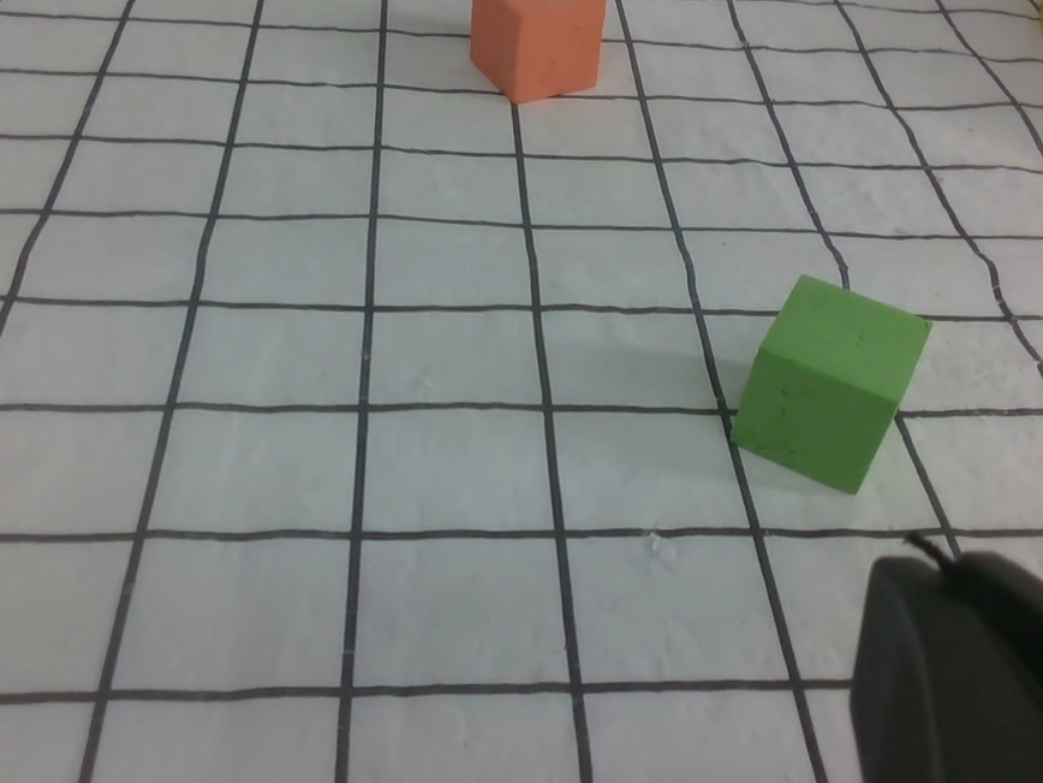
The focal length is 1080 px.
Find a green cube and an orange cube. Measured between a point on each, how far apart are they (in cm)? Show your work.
Green cube: at (832, 384), depth ≈ 27.8 cm
Orange cube: at (538, 28), depth ≈ 41.0 cm
Offset in the image plane ≈ 15.0 cm
Depth offset = 41.0 - 27.8 = 13.2 cm
Total distance = √(offset in the image plane² + depth offset²) = √(15.0² + 13.2²) = 20.0 cm
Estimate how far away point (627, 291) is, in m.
0.35
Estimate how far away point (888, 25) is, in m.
0.50
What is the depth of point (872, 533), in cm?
28.8
